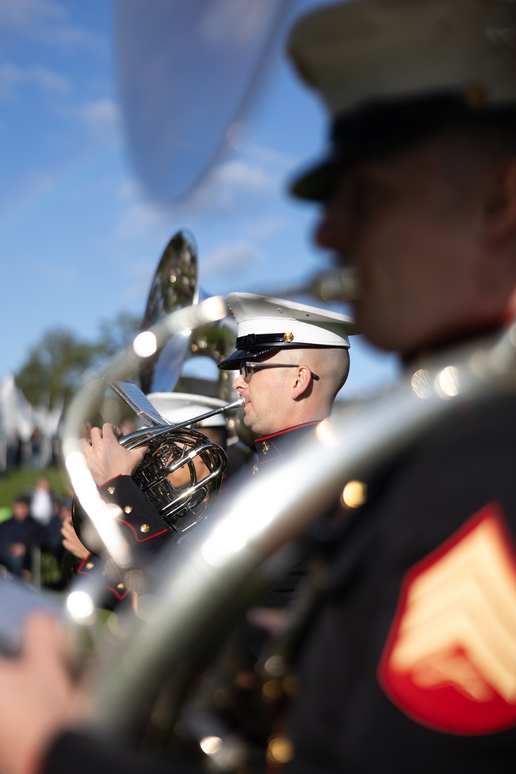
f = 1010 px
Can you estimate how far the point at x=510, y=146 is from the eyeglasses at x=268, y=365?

Approximately 103 centimetres

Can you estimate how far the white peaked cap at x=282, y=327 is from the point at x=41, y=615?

Approximately 108 centimetres

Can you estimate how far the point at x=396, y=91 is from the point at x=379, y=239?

Approximately 18 centimetres

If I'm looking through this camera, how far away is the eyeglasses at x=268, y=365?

Approximately 216 centimetres

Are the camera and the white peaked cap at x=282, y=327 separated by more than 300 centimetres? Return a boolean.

False

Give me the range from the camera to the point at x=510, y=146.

Approximately 119 centimetres

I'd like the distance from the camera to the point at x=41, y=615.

Approximately 124 centimetres

